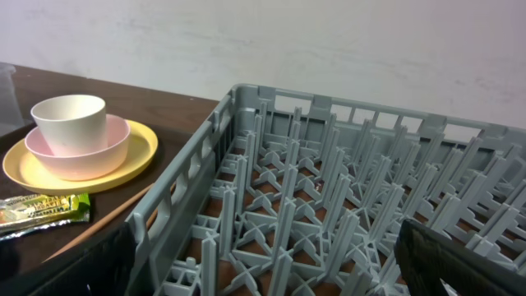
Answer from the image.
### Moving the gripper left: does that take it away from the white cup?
no

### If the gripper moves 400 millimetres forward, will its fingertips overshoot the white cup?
yes

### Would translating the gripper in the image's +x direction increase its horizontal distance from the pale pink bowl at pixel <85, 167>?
yes

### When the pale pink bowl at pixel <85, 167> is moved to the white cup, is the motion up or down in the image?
up

